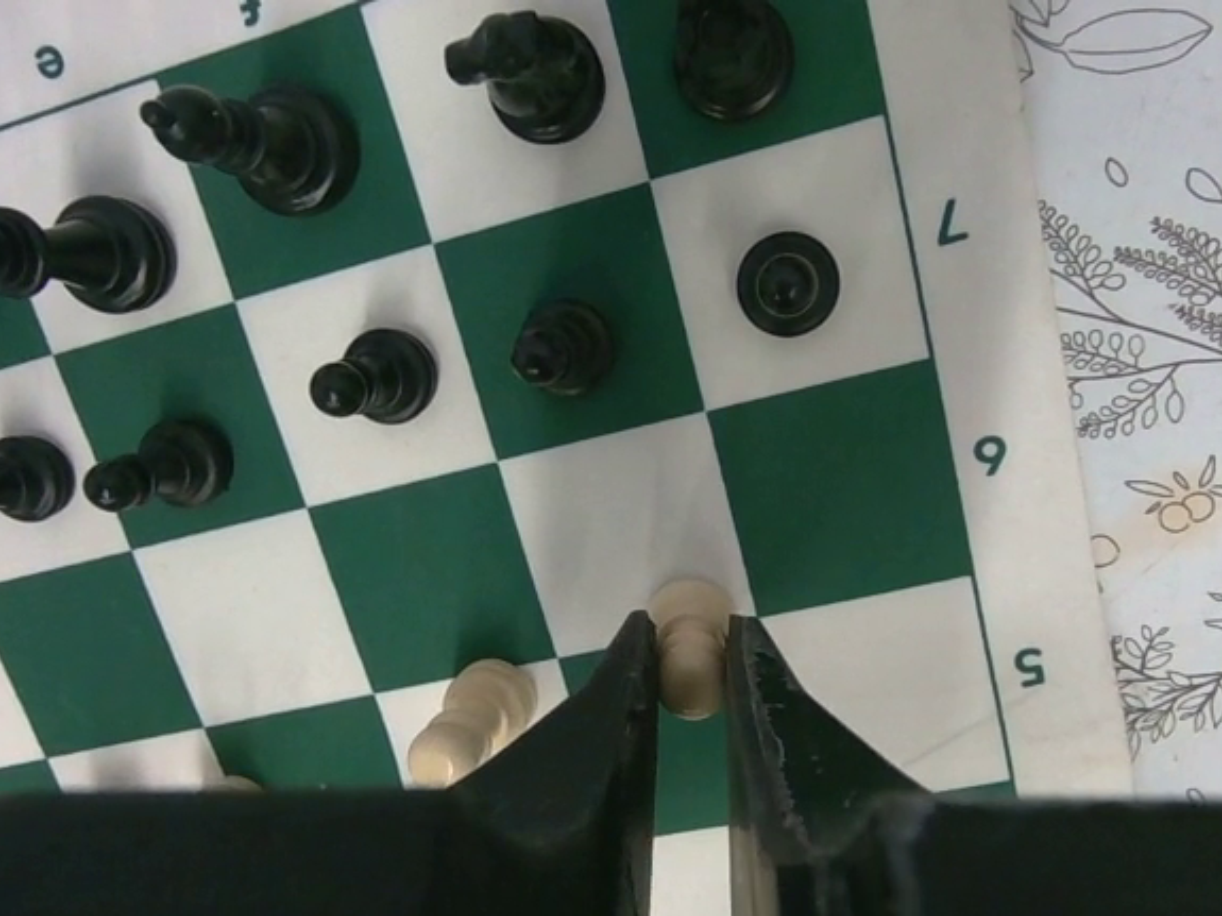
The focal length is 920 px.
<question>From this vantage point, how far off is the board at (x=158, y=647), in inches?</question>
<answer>6.8</answer>
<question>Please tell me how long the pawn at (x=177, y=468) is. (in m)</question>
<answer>0.021</answer>
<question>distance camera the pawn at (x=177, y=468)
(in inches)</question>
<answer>6.0</answer>
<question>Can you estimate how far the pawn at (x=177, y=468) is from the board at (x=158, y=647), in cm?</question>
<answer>4.2</answer>
